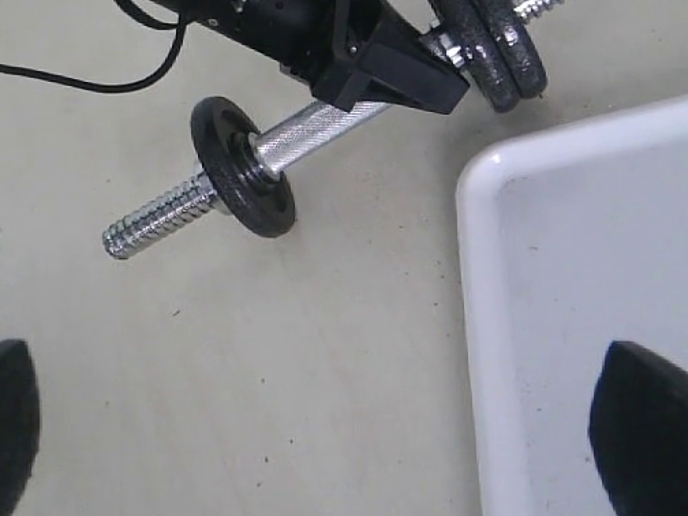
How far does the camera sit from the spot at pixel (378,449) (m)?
0.333 m
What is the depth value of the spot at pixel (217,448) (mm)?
373 mm
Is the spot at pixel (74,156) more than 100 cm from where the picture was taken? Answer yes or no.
No
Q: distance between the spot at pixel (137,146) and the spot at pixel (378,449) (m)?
0.323 m
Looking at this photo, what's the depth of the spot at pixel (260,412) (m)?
0.371 m
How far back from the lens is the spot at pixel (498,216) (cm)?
35.9 cm
